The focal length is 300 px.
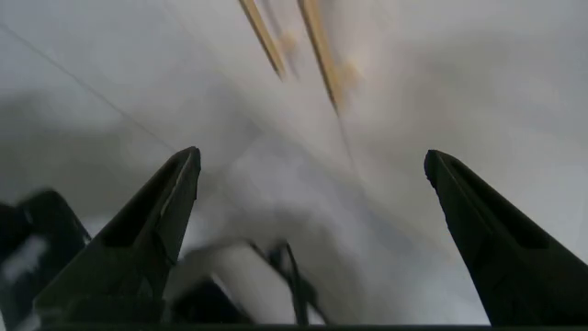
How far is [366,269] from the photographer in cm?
75.9

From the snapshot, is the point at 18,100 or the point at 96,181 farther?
the point at 96,181

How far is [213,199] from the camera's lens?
992mm

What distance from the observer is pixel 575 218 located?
305mm

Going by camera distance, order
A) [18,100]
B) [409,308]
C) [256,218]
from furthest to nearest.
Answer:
1. [256,218]
2. [409,308]
3. [18,100]

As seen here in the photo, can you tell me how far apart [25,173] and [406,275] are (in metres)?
0.87

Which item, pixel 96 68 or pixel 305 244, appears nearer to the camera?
pixel 96 68

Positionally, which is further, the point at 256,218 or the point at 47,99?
the point at 256,218

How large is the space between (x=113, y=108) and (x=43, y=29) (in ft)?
0.61

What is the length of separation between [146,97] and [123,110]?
5.7cm

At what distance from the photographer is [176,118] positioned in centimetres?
77.3

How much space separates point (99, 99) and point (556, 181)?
76.0cm

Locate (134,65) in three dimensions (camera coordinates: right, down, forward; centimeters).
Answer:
(-32.4, -20.1, 61.9)

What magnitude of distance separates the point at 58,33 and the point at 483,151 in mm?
676

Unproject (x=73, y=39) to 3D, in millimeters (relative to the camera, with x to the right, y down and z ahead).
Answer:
(-384, -217, 529)

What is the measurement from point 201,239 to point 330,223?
16.46 inches

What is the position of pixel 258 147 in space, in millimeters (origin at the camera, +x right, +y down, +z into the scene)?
(-111, -53, 1004)

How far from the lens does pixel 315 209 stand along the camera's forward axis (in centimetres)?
86.2

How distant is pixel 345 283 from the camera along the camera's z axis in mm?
763

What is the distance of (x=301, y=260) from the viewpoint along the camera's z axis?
0.82 meters

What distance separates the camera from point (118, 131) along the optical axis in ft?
2.26

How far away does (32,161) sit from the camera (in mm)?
612

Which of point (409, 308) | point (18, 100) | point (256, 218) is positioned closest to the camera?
point (18, 100)
